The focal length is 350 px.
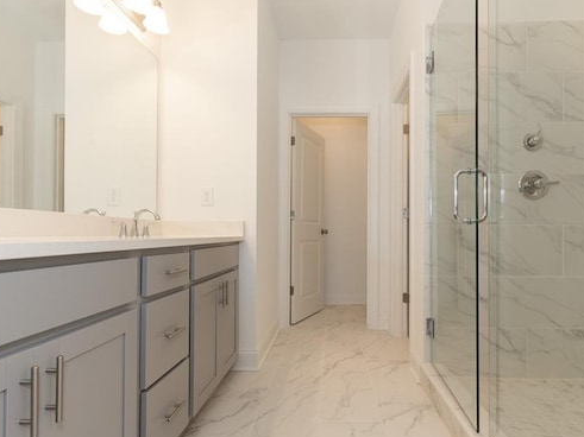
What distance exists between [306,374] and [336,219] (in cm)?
242

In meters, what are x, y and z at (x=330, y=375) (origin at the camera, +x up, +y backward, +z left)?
(-0.93, -1.99, -0.23)

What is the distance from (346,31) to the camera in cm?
300

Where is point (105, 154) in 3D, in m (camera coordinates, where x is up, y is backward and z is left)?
(0.30, -1.75, 0.88)

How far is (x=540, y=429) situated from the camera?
3.72 feet

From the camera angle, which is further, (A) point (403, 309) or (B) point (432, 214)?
(A) point (403, 309)

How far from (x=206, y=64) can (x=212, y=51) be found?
0.29ft

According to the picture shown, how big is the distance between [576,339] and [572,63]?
1353 mm

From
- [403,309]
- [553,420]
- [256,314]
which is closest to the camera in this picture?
[553,420]

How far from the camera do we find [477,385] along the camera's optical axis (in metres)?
1.25

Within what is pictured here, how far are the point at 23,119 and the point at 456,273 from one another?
182cm

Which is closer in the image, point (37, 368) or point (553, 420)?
point (37, 368)

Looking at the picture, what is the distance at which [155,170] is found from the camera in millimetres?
2197

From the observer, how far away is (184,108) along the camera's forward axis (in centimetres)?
228

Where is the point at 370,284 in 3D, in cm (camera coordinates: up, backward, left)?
(-59, -301, -71)

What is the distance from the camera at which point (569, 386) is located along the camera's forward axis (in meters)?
1.47

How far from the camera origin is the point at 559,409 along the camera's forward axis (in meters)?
1.29

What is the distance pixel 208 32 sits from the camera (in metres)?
2.29

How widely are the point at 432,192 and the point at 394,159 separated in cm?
114

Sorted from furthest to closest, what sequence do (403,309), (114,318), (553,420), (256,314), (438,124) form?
1. (403,309)
2. (256,314)
3. (438,124)
4. (553,420)
5. (114,318)

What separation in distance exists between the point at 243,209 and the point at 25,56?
1193 mm

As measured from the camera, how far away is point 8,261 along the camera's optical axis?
640 millimetres
